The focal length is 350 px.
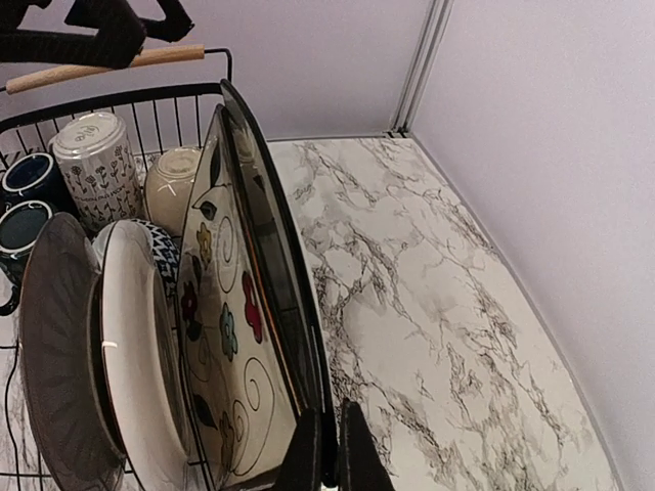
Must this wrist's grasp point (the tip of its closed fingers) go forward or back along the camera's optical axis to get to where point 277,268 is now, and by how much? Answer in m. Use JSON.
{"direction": "forward", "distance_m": 0.041}

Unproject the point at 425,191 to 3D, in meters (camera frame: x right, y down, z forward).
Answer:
(0.172, -0.084, 0.551)

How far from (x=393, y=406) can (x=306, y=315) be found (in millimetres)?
266

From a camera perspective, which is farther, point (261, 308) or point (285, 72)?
point (285, 72)

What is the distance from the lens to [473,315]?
0.409 meters

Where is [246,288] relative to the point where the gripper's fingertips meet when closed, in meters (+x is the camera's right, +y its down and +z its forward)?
(-0.037, -0.029, 0.078)

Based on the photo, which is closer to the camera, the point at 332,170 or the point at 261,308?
the point at 261,308

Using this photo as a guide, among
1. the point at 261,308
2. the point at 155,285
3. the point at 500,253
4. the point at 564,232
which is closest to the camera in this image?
the point at 261,308

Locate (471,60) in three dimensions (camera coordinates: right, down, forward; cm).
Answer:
(25.4, -30.5, 49.8)

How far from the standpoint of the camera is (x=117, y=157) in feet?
1.055

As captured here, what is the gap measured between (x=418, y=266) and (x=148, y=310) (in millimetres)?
349

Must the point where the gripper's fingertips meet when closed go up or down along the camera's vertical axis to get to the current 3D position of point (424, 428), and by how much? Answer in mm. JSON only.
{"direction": "down", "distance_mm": 133}

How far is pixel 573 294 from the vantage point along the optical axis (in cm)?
38.2

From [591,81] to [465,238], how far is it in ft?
0.951

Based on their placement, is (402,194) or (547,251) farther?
(402,194)

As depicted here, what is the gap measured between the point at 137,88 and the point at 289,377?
1.856ft

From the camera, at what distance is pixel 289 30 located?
51.0 centimetres

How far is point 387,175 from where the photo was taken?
1.844ft

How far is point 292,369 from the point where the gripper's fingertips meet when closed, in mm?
28

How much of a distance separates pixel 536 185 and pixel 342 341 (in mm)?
341

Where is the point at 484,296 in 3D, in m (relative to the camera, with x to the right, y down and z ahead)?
(0.219, 0.070, 0.430)

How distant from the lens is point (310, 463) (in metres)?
0.065

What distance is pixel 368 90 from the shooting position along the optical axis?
0.645m

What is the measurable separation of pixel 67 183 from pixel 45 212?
0.186ft

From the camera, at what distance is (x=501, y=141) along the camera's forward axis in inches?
18.69

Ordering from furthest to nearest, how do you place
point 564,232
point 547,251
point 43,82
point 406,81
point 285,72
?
point 406,81 → point 285,72 → point 547,251 → point 564,232 → point 43,82

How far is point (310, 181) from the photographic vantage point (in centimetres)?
52.1
